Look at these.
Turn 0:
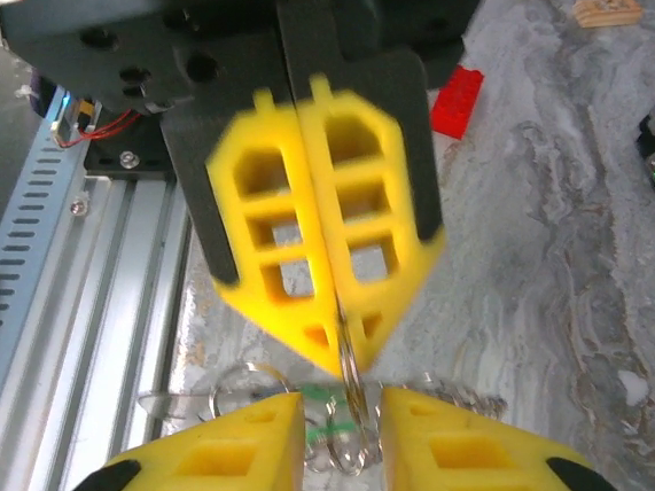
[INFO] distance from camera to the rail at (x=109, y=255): 31 cm.
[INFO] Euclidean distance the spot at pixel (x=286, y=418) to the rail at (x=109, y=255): 28 cm.
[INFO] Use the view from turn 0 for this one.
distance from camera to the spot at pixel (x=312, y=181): 9 cm.
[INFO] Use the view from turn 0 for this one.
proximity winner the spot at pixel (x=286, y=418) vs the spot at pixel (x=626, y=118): The spot at pixel (x=286, y=418).
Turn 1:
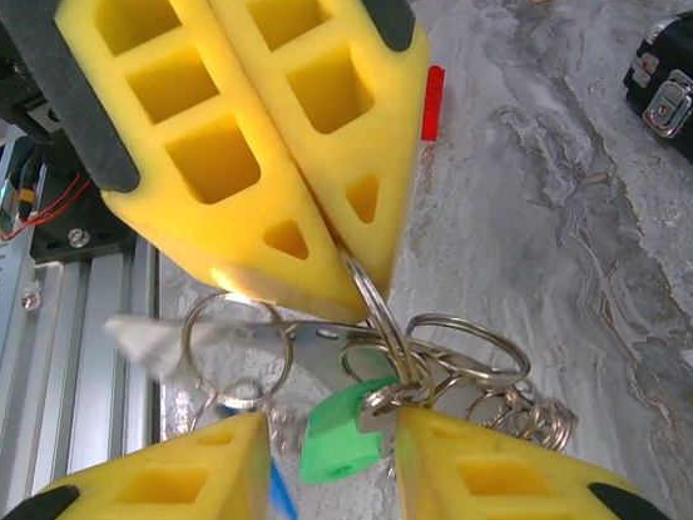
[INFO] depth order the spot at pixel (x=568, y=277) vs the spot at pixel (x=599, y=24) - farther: The spot at pixel (x=599, y=24).
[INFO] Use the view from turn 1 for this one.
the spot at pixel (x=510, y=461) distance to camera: 7 cm.
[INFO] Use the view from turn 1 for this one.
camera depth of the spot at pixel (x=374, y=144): 7 cm.
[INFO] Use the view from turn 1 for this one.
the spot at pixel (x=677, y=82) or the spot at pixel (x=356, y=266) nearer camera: The spot at pixel (x=356, y=266).
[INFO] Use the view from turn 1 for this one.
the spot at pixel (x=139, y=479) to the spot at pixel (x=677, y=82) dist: 38 cm.
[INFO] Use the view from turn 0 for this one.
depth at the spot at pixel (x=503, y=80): 41 cm.
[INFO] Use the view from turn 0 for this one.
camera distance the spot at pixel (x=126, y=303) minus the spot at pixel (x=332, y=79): 21 cm.
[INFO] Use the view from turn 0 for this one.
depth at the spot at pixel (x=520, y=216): 34 cm.
